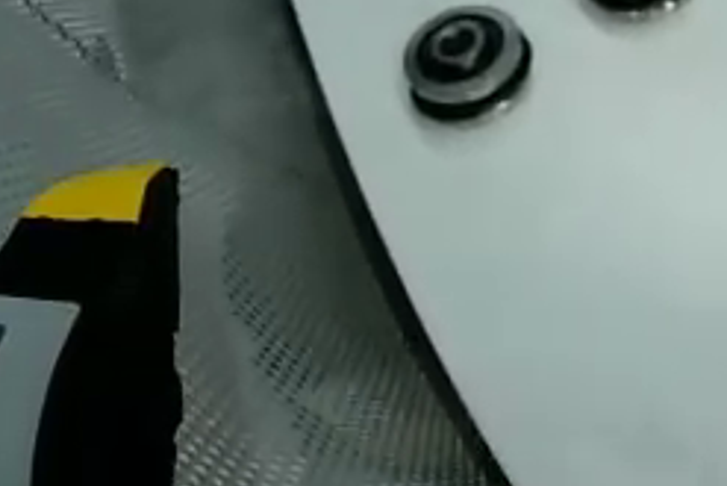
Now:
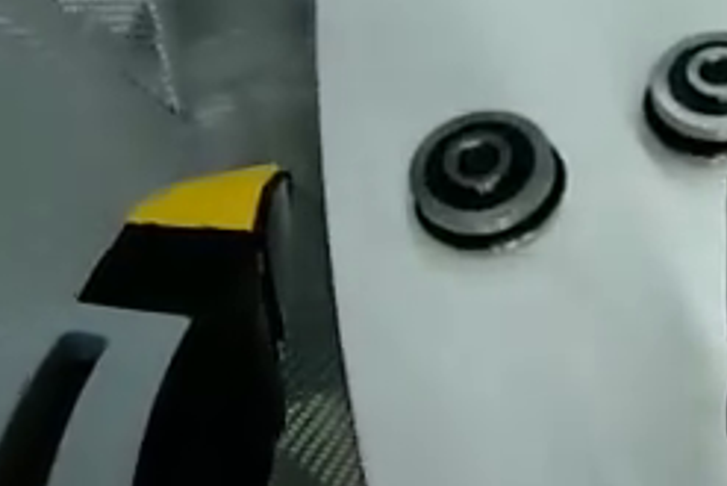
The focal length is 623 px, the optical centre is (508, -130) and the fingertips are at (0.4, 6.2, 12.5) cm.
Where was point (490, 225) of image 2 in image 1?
[476, 92]
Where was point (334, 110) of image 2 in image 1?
[318, 34]
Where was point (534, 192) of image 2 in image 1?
[508, 61]
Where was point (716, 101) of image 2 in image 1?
out of view
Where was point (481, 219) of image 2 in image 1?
[468, 88]
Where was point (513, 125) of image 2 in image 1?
[482, 13]
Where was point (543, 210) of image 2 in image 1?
[518, 74]
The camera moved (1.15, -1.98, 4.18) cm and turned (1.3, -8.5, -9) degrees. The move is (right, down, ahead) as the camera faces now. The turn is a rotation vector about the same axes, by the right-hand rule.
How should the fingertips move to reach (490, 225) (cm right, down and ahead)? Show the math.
Same point in image 1: (476, 92)
Lens distortion: too large to triangulate
Depth ≈ 14.3 cm
Right of the camera ≈ -0.5 cm
Down from the camera ≈ 9.2 cm
Offset = (right, down, depth) - fingertips = (-0.5, 9.2, 14.3) - (0.4, 6.2, 12.5) = (-0.9, 3.0, 1.8) cm
Would closing now pinch that exact spot? no
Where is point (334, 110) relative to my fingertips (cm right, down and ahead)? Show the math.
Same point in image 1: (318, 34)
Lens distortion: too large to triangulate
Depth ≈ 21.0 cm
Right of the camera ≈ -6.4 cm
Down from the camera ≈ 8.8 cm
Offset = (right, down, depth) - fingertips = (-6.4, 8.8, 21.0) - (0.4, 6.2, 12.5) = (-6.8, 2.6, 8.5) cm
Would closing now pinch that exact spot? no
